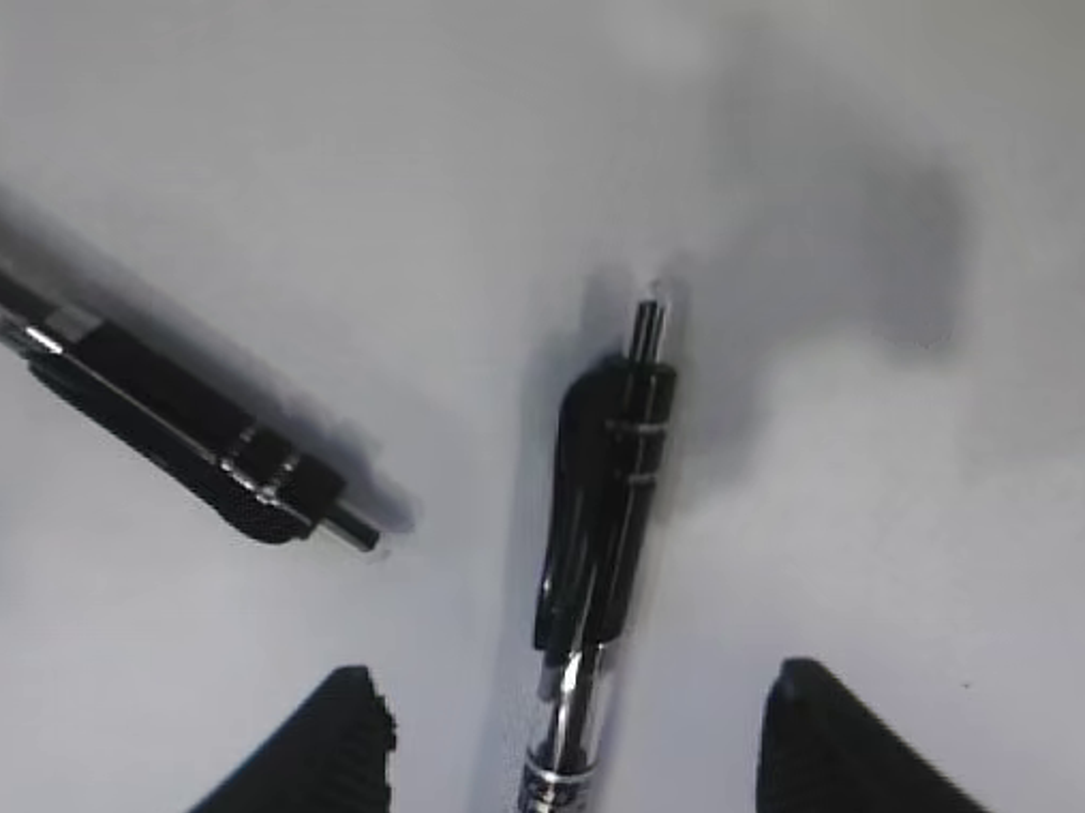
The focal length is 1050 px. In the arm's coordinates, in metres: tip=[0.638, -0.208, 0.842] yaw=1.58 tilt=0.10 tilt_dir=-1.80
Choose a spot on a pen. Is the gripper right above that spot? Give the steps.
Pen: at (274, 491)
Where the gripper would land: (586, 546)
Error right in the picture ~ -0.048 m
Error up in the picture ~ 0.005 m
Picture right, in the arm's axes = (cos(yaw), sin(yaw)) = (cos(1.58), sin(1.58)) = (-0.009, 1.000)
Picture up, in the arm's axes = (-sin(yaw), cos(yaw)) = (-1.000, -0.009)
Move = error right * picture right + error up * picture up = -0.048 * (-0.009, 1.000) + 0.005 * (-1.000, -0.009) = (-0.005, -0.048) m
Target = tip + move = (0.638, -0.208) + (-0.005, -0.048) = (0.633, -0.256) m
Length of the move = sqrt((-0.005)**2 + (-0.048)**2) = 0.048 m
Lined up (within 0.02 m)? 0.048 >= 0.02, so no
